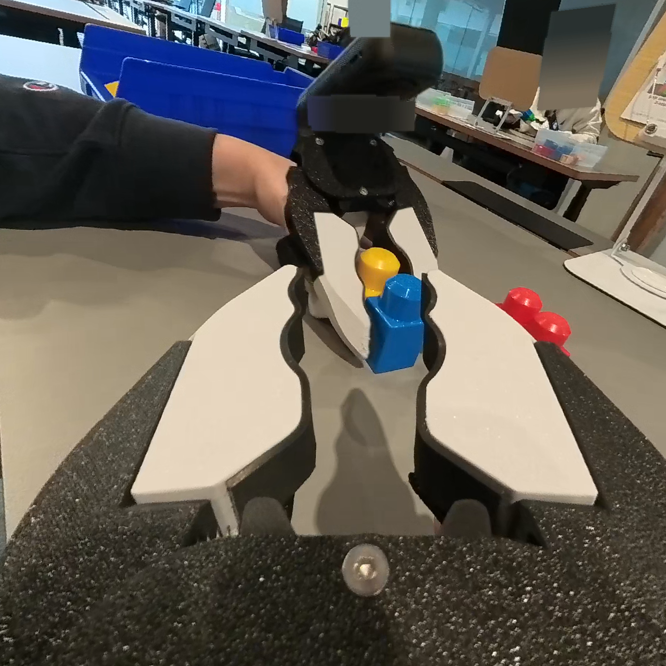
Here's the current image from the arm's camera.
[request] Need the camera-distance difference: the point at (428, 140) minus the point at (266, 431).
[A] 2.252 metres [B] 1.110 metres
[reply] A
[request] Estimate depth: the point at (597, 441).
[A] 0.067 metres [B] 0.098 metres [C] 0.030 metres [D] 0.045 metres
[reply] A
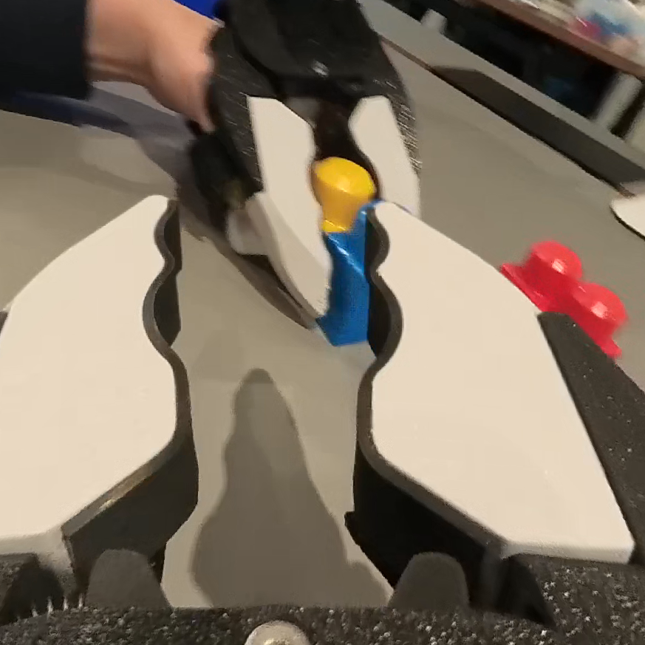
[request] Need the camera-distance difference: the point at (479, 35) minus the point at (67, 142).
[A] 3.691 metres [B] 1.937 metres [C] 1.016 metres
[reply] B
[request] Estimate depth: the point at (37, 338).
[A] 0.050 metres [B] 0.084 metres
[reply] B
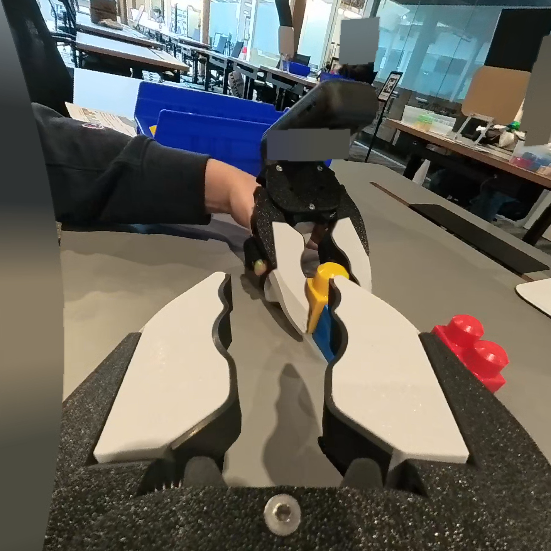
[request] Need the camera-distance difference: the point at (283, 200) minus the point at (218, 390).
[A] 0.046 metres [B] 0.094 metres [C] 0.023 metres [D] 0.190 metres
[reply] D
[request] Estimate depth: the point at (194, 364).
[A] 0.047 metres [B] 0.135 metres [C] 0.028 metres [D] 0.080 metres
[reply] D
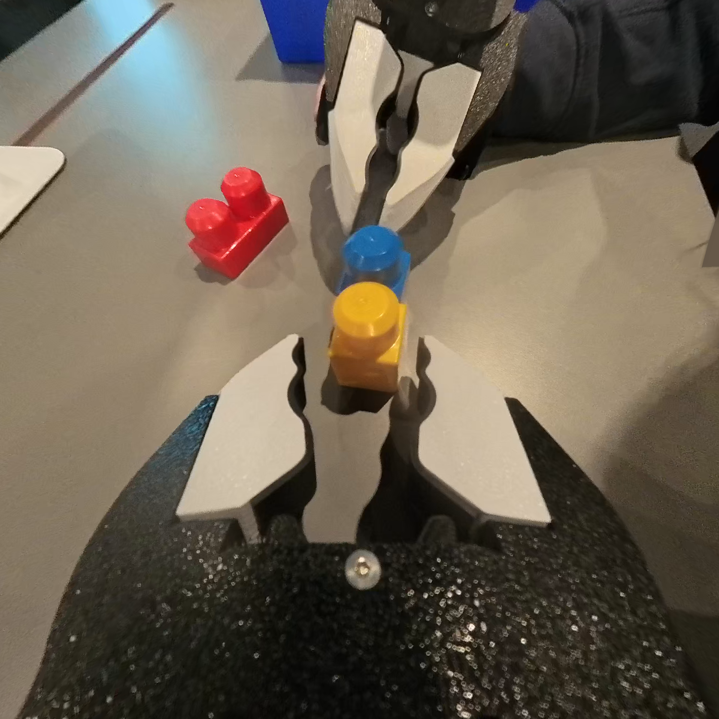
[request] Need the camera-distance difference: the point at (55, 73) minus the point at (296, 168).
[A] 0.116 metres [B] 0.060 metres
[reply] A
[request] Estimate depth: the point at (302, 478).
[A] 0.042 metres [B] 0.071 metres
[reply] B
